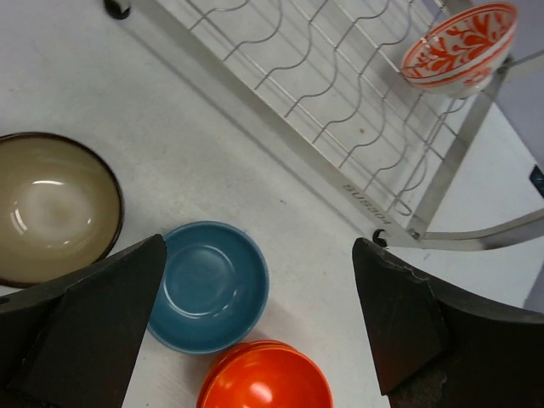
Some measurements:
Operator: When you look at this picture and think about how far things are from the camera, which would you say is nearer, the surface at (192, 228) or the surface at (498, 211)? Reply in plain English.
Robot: Looks like the surface at (192, 228).
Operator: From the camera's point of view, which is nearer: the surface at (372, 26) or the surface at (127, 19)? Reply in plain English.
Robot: The surface at (127, 19), it seems.
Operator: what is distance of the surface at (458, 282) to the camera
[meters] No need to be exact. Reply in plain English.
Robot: Looks like 0.47 metres.
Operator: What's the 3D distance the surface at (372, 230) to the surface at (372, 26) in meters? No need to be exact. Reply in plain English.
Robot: Best guess: 0.26 metres.
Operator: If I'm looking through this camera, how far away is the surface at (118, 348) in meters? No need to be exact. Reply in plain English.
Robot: Around 0.11 metres.
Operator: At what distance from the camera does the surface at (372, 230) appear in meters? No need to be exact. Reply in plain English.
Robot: 0.42 metres.
